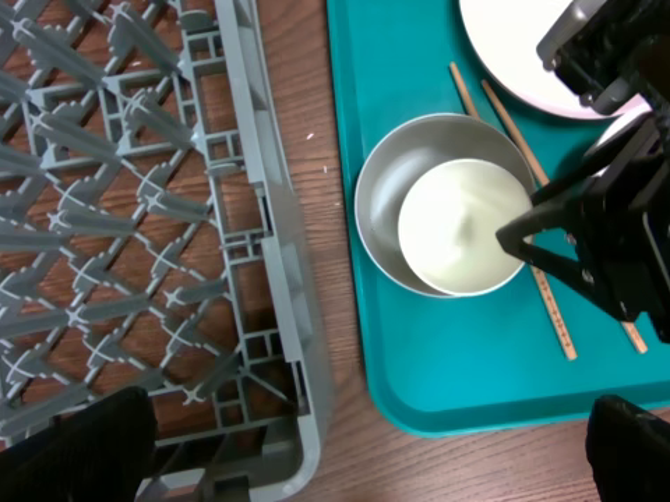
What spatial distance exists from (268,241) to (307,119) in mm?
140

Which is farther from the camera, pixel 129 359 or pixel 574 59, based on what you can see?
pixel 129 359

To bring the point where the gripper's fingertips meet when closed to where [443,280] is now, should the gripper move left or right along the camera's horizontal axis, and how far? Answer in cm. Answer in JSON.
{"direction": "right", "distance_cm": 5.3}

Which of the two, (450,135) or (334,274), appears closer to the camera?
(450,135)

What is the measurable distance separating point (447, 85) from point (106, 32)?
251 mm

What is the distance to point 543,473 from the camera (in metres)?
0.335

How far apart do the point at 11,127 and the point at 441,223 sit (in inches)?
11.99

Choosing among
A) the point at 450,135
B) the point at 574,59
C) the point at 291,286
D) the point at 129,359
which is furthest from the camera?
the point at 129,359

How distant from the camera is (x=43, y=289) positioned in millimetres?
339

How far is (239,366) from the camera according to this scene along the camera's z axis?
319 mm

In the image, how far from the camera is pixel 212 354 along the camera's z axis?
328 mm

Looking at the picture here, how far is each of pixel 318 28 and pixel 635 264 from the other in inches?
10.90

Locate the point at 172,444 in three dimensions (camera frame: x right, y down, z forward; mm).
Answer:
(-112, 134, 321)

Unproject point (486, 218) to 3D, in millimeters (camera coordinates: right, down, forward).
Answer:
(86, -19, 252)

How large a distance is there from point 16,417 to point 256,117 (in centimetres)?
20.8

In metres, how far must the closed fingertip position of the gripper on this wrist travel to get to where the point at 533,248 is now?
0.173

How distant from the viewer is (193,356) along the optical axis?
32.9cm

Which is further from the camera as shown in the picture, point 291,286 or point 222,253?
point 222,253

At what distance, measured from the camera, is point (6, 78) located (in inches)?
12.07

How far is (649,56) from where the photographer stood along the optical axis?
0.478 ft

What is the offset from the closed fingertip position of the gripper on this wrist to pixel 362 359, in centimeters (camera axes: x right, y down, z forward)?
(1.4, 4.7, 24.3)

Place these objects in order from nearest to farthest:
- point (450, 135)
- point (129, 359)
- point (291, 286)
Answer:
point (291, 286), point (450, 135), point (129, 359)

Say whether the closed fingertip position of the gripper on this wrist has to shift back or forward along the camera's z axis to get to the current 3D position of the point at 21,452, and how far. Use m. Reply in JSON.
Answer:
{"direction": "back", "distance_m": 0.026}

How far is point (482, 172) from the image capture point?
24.5 centimetres

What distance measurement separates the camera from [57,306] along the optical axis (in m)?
0.337

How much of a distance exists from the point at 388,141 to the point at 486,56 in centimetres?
10.5

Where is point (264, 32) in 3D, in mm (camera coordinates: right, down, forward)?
(-52, -162, 341)
